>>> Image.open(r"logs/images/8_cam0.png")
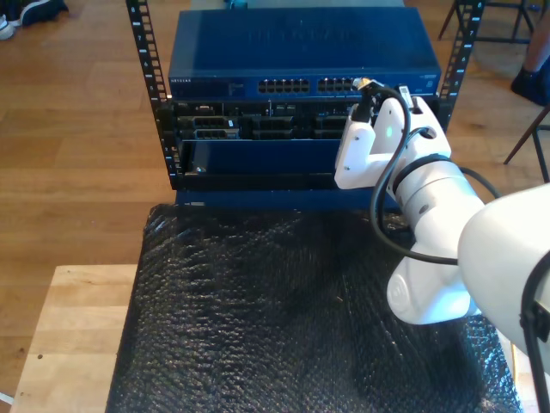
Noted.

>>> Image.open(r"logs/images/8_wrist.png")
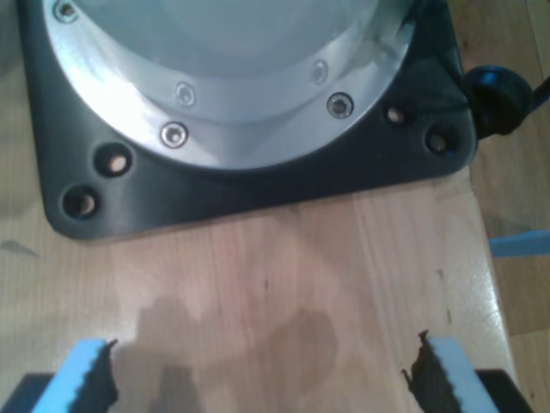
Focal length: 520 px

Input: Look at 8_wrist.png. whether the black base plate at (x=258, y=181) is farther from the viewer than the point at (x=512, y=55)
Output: Nope.
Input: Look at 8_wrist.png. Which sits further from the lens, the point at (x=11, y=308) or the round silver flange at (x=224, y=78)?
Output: point at (x=11, y=308)
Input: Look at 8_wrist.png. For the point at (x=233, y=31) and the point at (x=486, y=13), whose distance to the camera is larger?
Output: point at (x=486, y=13)
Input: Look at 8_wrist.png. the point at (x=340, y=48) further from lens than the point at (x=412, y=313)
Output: Nope.
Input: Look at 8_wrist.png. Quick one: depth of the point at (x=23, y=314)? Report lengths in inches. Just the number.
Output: 6.9
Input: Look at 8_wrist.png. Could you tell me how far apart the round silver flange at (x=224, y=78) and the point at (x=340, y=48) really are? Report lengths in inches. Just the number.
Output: 0.9
